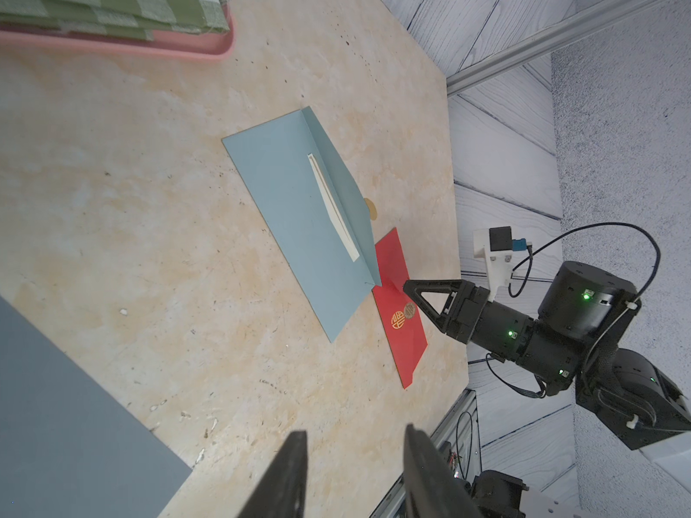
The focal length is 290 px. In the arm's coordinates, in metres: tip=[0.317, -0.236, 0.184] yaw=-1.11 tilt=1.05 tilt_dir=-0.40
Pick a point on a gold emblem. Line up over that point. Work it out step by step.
Gold emblem: pixel (396, 320)
Spot straight below the gripper: (150, 376)
Gap right in the image ≈ 0.338 m
Gap up in the image ≈ 0.032 m
Image right, in the arm's axes = (cos(yaw), sin(yaw)) = (cos(-1.11), sin(-1.11)) = (0.445, -0.896)
Image up, in the arm's axes = (-sin(yaw), cos(yaw)) = (0.896, 0.445)
Move = gap right × image right + gap up × image up = 0.338 × (0.445, -0.896) + 0.032 × (0.896, 0.445) = (0.179, -0.289) m
Target = tip + move = (0.317, -0.236) + (0.179, -0.289) = (0.496, -0.525) m
Distance to move = √(0.179² + (-0.289)²) = 0.340 m
Lined up already (within 0.02 m)? 0.340 ≥ 0.02, so no
